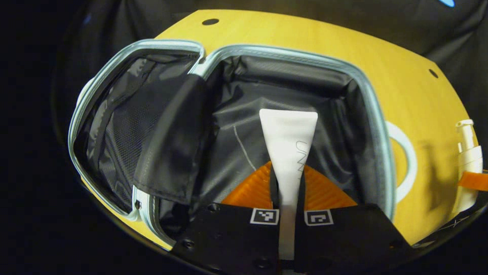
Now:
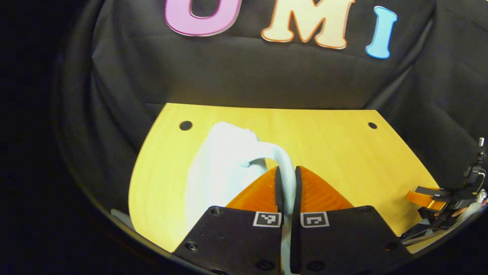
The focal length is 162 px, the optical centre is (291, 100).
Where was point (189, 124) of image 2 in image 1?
[215, 20]
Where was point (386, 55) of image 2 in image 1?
[451, 3]
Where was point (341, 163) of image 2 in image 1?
[401, 95]
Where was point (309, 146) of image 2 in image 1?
[363, 64]
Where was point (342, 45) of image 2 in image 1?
out of view
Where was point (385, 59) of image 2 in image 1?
[450, 8]
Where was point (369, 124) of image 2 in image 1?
[430, 70]
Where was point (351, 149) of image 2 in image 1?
[412, 86]
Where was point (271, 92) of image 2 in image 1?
[322, 4]
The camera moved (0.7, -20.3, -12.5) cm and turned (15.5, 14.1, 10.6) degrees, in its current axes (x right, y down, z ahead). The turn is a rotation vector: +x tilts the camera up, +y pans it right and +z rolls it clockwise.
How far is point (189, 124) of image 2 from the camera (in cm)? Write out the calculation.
Same point in image 1: (215, 20)
Lens distortion: too large to triangulate
Estimated depth ≈ 51.5 cm
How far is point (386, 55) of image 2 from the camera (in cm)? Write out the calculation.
Same point in image 1: (451, 3)
Lens distortion: too large to triangulate
Estimated depth ≈ 70.2 cm
